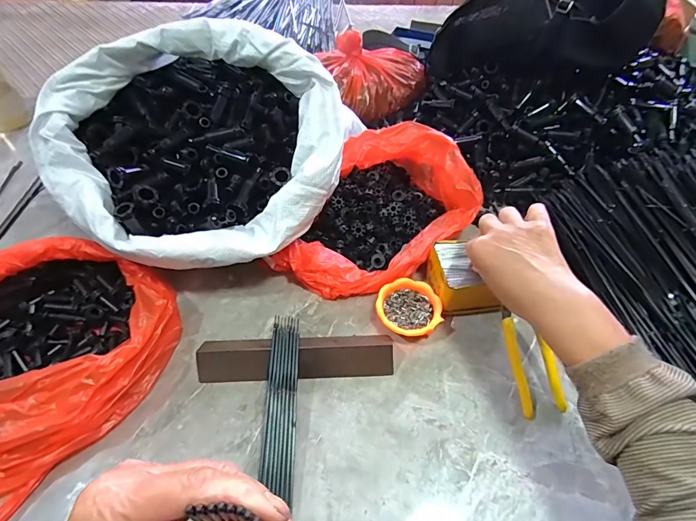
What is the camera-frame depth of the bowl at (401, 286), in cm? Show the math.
Edge pixels: (374, 307), (442, 307)
Physical span parallel to the image plane ≈ 8.2 cm
Apparent span = 442 − 374 = 68 px
Focal length ≈ 390 px
Depth = focal length × physical span / apparent span = 390 × 8.2 / 68 = 47.0 cm
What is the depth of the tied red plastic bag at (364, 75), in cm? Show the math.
Edge pixels: (345, 29), (403, 107)
Physical span parallel to the image plane ≈ 18.0 cm
Apparent span = √((403 − 345)² + (107 − 29)²) = 97 px
Depth = focal length × physical span / apparent span = 390 × 18.0 / 97 = 72.4 cm
